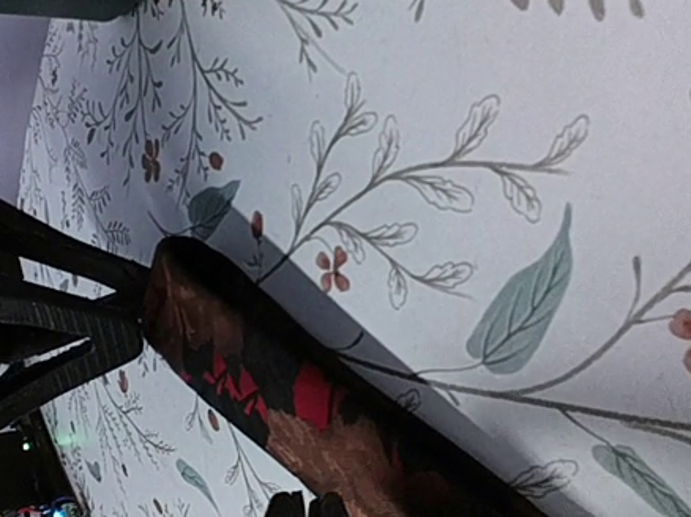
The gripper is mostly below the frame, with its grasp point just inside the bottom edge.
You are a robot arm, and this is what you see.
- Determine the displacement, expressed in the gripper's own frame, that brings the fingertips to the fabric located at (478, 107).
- right: 3.4 cm, then up: 6.7 cm, then forward: 4.0 cm
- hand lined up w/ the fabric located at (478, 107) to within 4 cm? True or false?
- false
